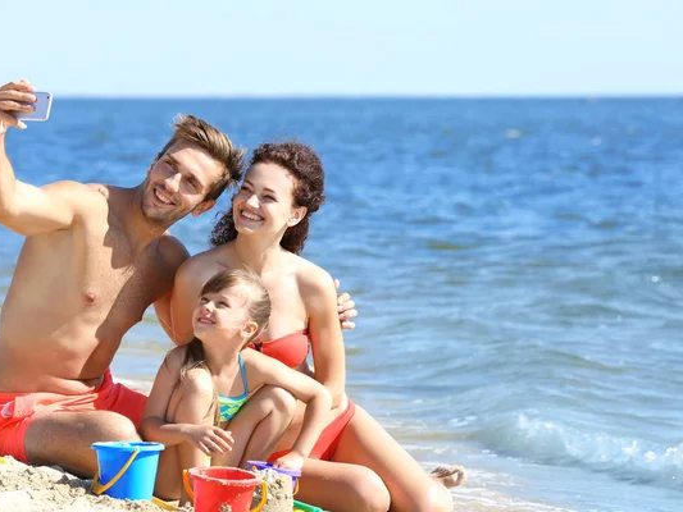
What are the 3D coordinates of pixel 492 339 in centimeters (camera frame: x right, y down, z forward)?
(122, 67, 1728)

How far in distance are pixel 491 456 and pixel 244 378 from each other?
3.84 m

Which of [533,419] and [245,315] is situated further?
[533,419]

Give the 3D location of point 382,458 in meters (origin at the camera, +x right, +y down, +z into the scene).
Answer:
(0.17, 0.84, 8.89)

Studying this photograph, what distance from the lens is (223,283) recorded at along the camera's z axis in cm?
822

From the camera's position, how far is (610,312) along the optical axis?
64.1 ft

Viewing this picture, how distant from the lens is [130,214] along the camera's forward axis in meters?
8.67

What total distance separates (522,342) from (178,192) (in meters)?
8.66

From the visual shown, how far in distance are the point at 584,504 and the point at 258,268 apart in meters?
2.38

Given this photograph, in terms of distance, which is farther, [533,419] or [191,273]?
[533,419]

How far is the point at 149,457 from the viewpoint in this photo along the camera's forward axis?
25.4 feet

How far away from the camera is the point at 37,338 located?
8.42 m

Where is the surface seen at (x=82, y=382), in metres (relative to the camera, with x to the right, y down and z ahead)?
(-1.05, 0.51, 8.75)

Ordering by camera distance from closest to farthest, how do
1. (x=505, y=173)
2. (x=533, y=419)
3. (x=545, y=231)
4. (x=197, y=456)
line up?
(x=197, y=456) → (x=533, y=419) → (x=545, y=231) → (x=505, y=173)

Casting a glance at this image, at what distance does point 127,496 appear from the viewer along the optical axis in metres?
7.74

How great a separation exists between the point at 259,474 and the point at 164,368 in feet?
2.51

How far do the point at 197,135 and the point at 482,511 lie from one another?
2335 millimetres

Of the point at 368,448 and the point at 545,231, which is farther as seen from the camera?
the point at 545,231

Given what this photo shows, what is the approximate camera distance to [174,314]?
880 centimetres

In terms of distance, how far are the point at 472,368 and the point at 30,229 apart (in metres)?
8.04

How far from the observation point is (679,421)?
42.9 ft

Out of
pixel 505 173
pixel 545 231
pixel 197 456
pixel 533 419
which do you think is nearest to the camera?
pixel 197 456

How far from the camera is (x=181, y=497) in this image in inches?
320
